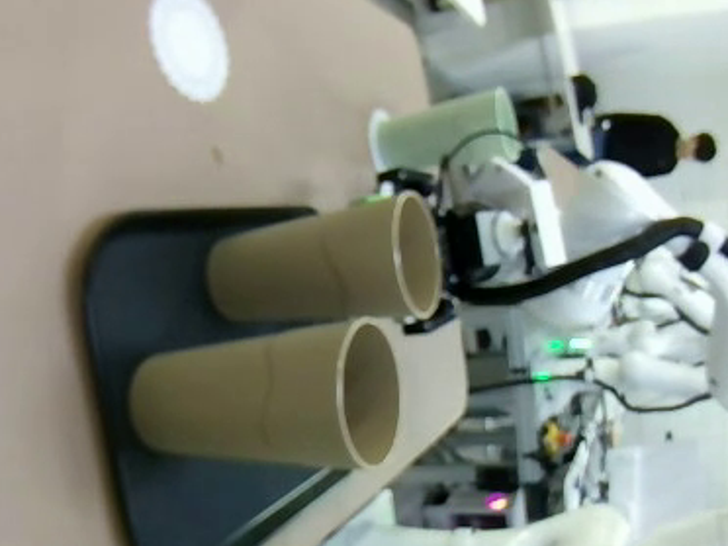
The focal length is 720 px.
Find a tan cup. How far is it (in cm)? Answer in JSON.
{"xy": [298, 396], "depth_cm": 37.3}
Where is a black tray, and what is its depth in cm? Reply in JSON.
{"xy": [198, 513], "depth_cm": 50.5}
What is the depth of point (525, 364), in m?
2.291
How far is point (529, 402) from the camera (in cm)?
221.3
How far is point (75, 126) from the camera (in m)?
0.419
